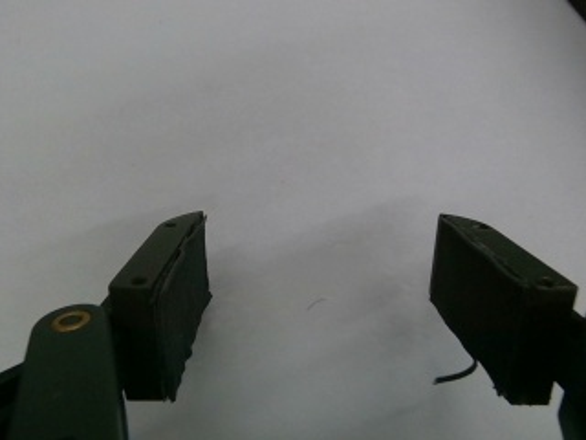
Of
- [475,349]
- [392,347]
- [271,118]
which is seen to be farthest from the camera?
[271,118]

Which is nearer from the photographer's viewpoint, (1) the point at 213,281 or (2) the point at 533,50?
(1) the point at 213,281

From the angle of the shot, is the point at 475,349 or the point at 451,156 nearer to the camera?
the point at 475,349

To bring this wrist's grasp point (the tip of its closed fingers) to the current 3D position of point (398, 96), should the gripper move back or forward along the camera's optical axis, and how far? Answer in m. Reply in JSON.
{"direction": "forward", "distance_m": 0.027}

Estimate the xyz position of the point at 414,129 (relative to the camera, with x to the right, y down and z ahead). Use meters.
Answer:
(0.042, -0.031, 0.137)

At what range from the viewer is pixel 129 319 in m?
0.066

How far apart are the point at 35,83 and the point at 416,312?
144mm

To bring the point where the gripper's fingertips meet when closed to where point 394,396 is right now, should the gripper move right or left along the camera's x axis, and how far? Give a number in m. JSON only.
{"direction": "right", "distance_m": 0.020}

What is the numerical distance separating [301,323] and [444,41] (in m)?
0.117

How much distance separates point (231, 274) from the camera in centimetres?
11.6

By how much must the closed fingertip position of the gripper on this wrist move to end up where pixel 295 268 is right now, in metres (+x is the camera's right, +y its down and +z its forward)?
(-0.007, 0.007, 0.005)

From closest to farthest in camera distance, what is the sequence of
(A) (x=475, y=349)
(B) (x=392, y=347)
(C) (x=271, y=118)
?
(A) (x=475, y=349)
(B) (x=392, y=347)
(C) (x=271, y=118)

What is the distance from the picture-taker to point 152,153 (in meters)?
0.127

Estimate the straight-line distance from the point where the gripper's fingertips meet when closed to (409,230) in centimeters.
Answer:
3.1

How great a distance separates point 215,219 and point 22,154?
0.065 meters

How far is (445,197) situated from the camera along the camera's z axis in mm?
129

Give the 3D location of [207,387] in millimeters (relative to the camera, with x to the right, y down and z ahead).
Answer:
(-23, 45, 106)

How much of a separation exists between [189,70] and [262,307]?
85 mm

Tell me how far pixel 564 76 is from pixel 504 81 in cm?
2.4

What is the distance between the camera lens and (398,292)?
0.388ft

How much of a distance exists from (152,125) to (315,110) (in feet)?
0.179

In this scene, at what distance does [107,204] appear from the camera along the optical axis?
0.120m

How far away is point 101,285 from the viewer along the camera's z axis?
112mm

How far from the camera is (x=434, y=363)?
112 mm

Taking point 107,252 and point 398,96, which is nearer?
point 107,252

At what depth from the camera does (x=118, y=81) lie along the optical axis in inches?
5.27

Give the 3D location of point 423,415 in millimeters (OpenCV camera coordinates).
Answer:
(36, 53, 108)
